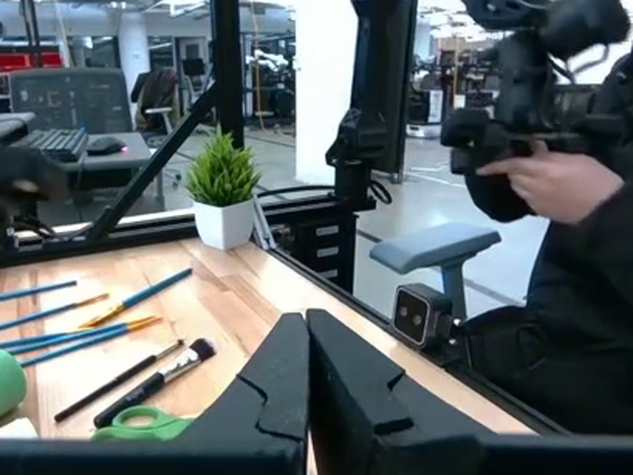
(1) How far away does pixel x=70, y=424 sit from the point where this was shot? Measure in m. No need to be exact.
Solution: About 0.35 m.
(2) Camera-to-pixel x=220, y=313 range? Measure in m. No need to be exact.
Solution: About 0.54 m.
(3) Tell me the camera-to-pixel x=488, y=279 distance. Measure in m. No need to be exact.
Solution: About 2.35 m.
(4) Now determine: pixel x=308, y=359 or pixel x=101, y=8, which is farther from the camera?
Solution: Pixel x=101, y=8.
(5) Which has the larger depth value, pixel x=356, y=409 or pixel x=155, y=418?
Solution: Pixel x=155, y=418.
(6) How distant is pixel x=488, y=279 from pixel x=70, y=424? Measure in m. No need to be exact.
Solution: About 2.20 m.
